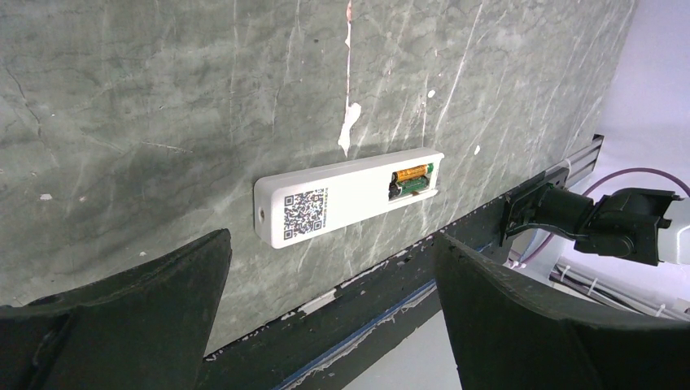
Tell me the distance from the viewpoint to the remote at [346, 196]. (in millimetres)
Close to 207 millimetres.
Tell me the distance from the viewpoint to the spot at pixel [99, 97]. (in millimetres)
Close to 130 millimetres.
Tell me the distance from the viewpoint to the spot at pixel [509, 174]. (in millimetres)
Close to 419 millimetres.
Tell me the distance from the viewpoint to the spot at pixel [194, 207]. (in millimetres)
Close to 170 millimetres.
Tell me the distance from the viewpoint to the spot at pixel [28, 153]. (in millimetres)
Close to 122 millimetres.
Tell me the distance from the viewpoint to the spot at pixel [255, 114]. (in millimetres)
Close to 175 millimetres.
